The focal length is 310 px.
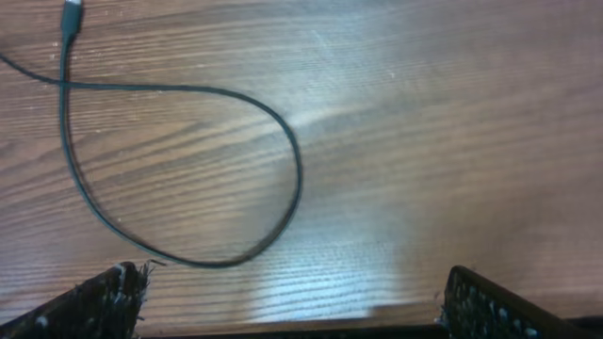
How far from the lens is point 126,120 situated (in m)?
0.266

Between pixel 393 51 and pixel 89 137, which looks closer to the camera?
pixel 393 51

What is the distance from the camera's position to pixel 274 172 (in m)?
0.265

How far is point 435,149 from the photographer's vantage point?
254mm

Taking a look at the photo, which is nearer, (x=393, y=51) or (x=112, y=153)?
(x=393, y=51)

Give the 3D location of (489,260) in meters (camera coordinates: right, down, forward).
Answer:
(0.167, 0.081, 0.266)

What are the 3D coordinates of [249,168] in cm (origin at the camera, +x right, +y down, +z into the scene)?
(-4.3, 0.0, 26.6)

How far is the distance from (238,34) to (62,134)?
18.1cm

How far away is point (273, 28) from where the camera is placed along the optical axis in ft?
0.811

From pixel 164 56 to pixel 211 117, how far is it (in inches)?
2.52

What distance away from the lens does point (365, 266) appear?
273 mm

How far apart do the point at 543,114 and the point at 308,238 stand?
218 millimetres

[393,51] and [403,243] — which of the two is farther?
[403,243]

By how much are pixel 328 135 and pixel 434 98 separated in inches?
3.59

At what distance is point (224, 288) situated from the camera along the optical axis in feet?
0.937

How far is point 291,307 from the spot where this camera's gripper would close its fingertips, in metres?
0.212

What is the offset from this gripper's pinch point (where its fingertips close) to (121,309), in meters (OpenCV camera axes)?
(-0.049, 0.004, -0.011)

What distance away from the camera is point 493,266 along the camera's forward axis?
266 millimetres

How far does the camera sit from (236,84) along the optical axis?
0.256 metres

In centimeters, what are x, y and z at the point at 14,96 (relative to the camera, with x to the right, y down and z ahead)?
(-25.3, -6.4, 26.9)

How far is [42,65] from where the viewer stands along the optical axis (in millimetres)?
264

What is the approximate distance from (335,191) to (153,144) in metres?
0.165

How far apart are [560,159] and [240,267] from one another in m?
0.288

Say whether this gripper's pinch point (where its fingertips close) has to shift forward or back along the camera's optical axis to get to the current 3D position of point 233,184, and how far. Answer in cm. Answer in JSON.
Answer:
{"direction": "forward", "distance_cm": 17.4}

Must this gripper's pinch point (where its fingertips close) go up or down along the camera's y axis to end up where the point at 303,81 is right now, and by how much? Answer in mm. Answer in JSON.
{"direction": "up", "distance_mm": 106}
